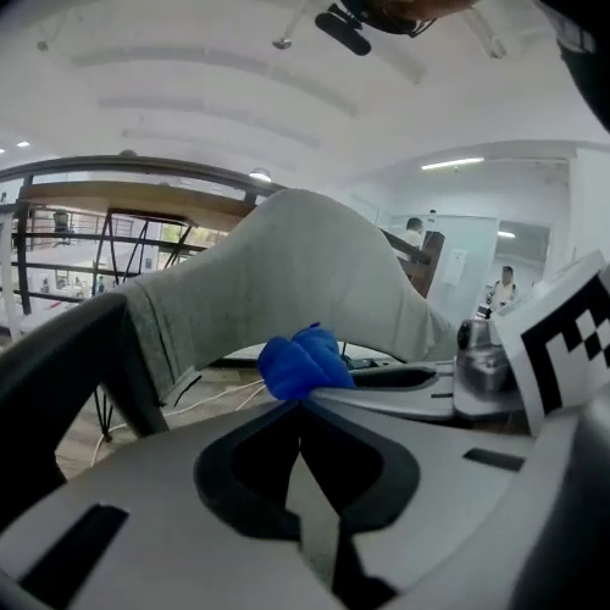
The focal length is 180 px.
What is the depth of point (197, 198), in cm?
24.8
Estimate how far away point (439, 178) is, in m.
2.430
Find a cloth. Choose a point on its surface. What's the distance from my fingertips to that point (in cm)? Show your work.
Where the fingertips would meet: at (306, 395), depth ≈ 11.0 cm
Cloth: at (304, 364), depth ≈ 14.5 cm
Forward = object depth − fingertip depth = 14.5 − 11.0 = 3.5 cm
Right of the fingertips ≈ 0.0 cm
Down from the fingertips ≈ -1.0 cm
Straight-line distance = √(forward² + right² + down²) = √(3.5² + 0.0² + (-1.0)²) = 3.6 cm
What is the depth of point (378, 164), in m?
2.005
